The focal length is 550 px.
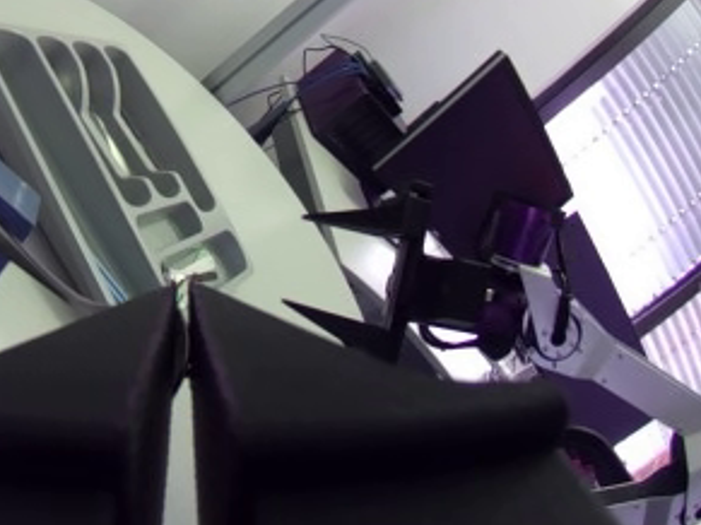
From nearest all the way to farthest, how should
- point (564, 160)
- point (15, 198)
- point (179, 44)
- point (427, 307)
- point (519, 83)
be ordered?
point (15, 198) < point (427, 307) < point (179, 44) < point (519, 83) < point (564, 160)

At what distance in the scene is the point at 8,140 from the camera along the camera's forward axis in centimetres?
41.3

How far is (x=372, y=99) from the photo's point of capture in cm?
143.0

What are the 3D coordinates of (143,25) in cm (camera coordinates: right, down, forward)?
(-43.3, -51.1, 103.2)

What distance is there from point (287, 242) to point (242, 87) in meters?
0.346

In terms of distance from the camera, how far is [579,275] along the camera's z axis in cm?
177.6

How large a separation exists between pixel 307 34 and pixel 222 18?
0.381 metres

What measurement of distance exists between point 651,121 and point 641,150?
14.6 centimetres

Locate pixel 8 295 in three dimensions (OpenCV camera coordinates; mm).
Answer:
(-264, 35, 371)

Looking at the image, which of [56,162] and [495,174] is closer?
[56,162]

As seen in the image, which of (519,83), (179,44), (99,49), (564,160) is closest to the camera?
(99,49)

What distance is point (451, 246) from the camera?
1.680m

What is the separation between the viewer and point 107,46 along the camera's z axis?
0.609 metres

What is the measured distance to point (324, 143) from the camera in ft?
4.913

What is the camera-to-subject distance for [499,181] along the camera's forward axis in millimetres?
1542

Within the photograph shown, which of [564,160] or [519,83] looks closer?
[519,83]

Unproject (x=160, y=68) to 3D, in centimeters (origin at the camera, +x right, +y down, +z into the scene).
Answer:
(-32.3, -33.5, 85.8)

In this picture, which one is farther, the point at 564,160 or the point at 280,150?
the point at 564,160

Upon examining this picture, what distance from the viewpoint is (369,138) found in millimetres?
1523

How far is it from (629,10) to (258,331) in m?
2.575

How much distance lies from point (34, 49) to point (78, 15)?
11.57 inches

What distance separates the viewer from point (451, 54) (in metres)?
2.131

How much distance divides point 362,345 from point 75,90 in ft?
1.381
